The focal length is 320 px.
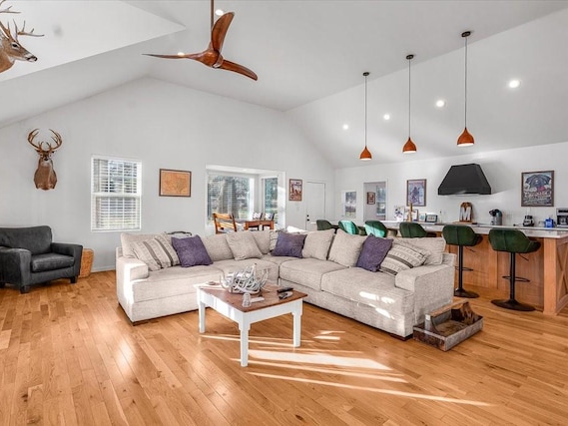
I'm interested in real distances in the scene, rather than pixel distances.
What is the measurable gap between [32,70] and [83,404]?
3.17 meters

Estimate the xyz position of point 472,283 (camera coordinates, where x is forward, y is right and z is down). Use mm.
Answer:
(5130, 3028, 1137)

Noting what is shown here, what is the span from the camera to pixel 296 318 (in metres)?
2.91

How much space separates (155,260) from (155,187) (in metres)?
3.02

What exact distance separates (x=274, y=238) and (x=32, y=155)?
4249mm

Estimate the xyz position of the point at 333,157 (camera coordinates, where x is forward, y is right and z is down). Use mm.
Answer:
(9434, 1477, -1658)

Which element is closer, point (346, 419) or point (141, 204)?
point (346, 419)

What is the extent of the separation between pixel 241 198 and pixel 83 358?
694 centimetres

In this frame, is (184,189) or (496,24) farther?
(184,189)

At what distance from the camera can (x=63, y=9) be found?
120 inches

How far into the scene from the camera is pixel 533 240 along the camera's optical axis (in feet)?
13.8

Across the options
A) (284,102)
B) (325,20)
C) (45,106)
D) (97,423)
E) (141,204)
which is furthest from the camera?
(284,102)

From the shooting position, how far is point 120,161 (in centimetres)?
610

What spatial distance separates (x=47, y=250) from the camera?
5110mm

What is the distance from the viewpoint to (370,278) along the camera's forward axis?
3.47m

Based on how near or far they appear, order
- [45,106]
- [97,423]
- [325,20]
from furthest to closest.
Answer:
[45,106], [325,20], [97,423]

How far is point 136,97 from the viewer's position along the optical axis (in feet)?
20.2

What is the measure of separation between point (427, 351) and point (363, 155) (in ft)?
13.1

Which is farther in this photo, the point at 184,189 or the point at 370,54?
the point at 184,189

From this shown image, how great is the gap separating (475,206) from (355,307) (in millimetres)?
5175

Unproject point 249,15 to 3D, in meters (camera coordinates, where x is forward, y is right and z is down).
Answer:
(4.08, -0.45, -2.54)

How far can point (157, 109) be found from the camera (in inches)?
252

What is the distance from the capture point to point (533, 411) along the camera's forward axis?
2015 mm
